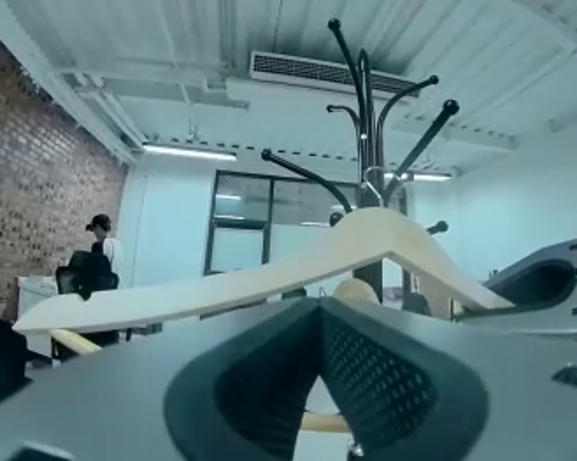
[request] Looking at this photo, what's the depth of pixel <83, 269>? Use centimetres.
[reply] It's roughly 289.8 centimetres from the lens.
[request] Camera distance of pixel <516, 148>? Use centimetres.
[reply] Estimated at 418.9 centimetres.
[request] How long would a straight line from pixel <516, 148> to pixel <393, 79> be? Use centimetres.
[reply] About 389.5 centimetres apart.
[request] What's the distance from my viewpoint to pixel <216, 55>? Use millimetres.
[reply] Looks like 2829 millimetres.
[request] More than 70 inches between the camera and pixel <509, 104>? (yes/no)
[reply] yes
